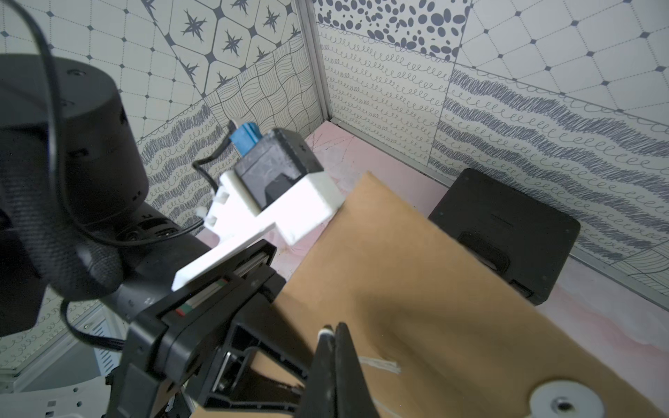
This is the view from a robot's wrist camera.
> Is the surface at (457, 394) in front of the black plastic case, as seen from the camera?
yes
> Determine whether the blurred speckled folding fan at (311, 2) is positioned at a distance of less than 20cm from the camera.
can't see any blurred speckled folding fan
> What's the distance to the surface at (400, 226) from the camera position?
10.1cm
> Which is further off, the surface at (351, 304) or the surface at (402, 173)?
the surface at (402, 173)
